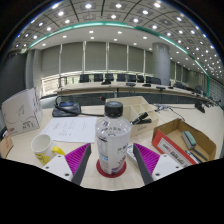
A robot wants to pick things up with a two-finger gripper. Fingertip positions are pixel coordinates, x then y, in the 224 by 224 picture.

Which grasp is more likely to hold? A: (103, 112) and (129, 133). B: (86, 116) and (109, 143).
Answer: A

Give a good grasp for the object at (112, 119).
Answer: [[100, 112], [137, 128]]

